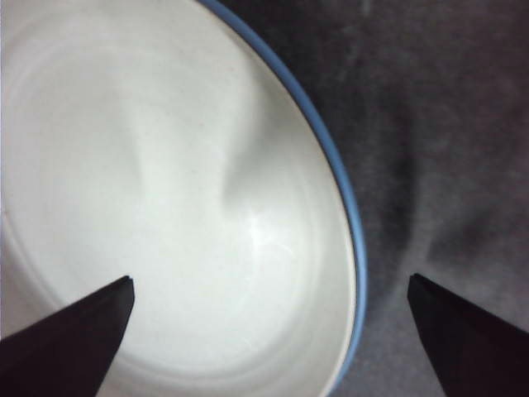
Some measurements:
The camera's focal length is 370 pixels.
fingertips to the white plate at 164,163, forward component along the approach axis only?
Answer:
About 49 mm.
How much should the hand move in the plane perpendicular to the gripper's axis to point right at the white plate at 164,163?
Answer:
Adjust 46 mm left and 28 mm up.
